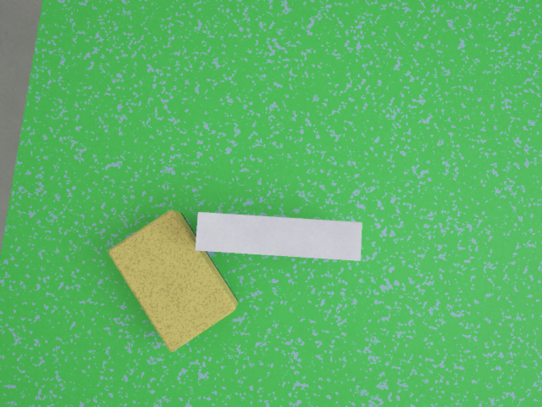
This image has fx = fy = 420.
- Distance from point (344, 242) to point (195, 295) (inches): 5.5 in
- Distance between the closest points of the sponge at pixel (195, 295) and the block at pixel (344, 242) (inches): 0.2 in
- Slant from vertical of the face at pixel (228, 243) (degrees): 90 degrees
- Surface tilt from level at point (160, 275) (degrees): 0 degrees
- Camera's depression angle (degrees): 86 degrees
